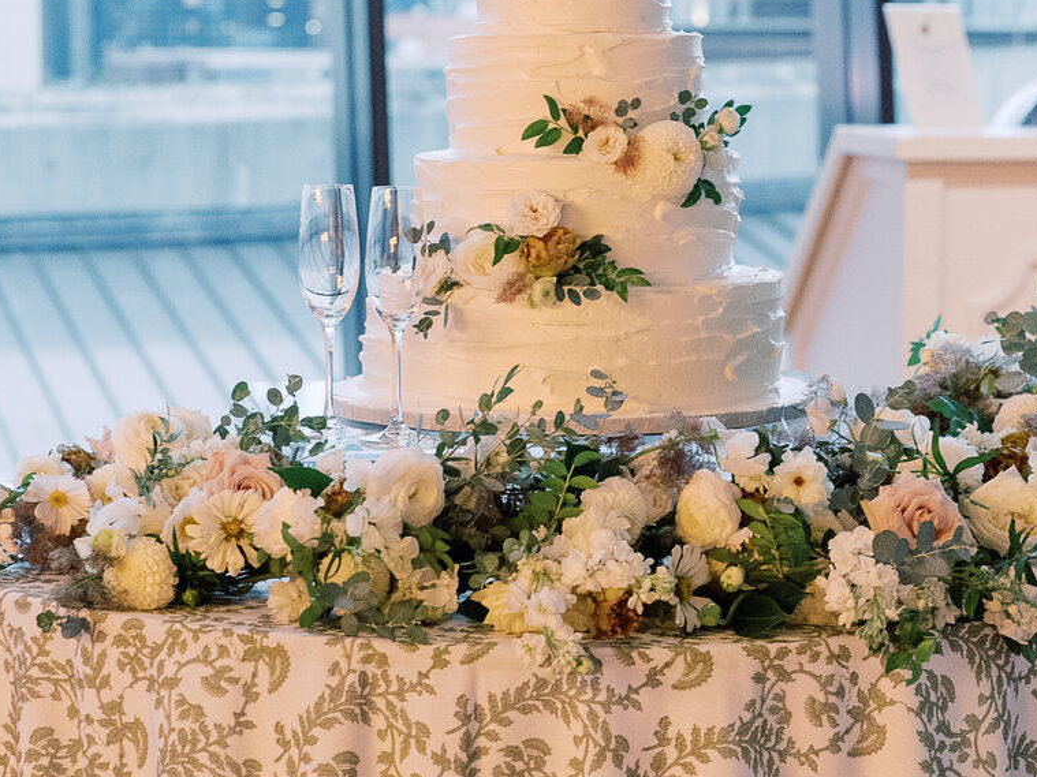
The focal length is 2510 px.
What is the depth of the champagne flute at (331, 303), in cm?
249.2
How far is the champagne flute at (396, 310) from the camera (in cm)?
262.7
